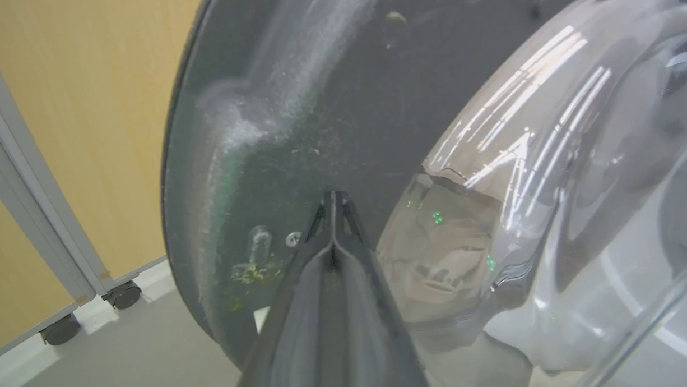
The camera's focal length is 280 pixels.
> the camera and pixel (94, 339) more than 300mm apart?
Yes
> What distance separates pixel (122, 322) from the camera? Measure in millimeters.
617mm
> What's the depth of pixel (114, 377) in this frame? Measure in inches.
20.9in
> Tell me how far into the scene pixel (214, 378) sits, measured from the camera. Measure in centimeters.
53.8cm
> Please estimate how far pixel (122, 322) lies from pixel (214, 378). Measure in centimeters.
27.8cm
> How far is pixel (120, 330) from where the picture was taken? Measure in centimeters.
60.5cm
